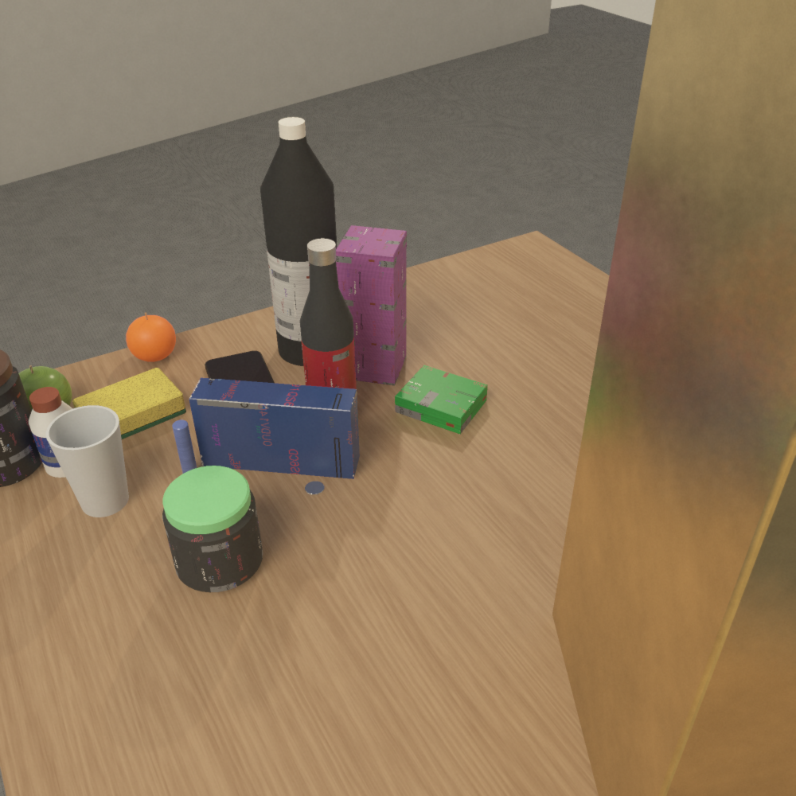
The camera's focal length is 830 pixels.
Is the point at column 360, row 390 farther from the camera than the point at column 87, row 456, or is it the other way around?
Answer: point at column 360, row 390
Guess how far the cylinder at column 184, row 446 is from the lens. In inches, please. A rough figure will do.
Answer: 35
Which is more close to camera, the box at column 376, row 299 or the jar at column 212, row 528?
Answer: jar
Which of the point at column 129, row 47 and the point at column 21, row 360 is at the greater distance from the camera?
Answer: point at column 129, row 47
